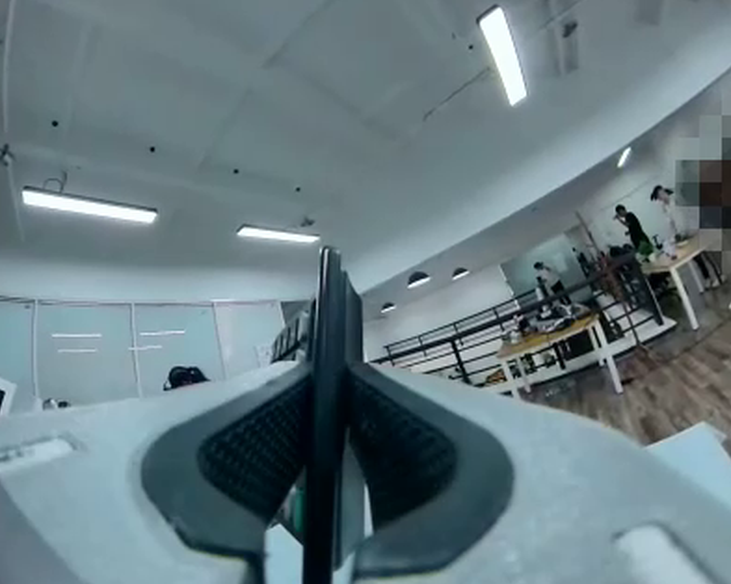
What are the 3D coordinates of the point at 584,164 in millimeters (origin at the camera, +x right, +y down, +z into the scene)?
(2700, -1361, 2729)

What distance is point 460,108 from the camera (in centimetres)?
308.2

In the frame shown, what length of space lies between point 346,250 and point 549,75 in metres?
4.065

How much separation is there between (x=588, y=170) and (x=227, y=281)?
4.926m

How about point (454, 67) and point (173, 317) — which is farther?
point (173, 317)

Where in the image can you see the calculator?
(322, 397)

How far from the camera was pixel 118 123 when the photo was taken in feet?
5.689

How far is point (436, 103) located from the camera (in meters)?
2.883

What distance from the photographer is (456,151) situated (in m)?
3.607

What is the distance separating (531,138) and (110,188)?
17.218ft

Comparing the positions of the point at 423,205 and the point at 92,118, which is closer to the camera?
the point at 92,118

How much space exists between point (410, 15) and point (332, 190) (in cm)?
271.3

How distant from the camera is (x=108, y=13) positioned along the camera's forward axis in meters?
0.848

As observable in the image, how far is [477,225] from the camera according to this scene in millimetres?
3593

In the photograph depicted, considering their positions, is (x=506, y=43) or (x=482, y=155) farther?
(x=482, y=155)

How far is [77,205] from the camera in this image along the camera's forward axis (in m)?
1.543

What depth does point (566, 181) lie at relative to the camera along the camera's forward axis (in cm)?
289.2

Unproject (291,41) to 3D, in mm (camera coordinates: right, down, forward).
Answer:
(-589, -2020, 1662)
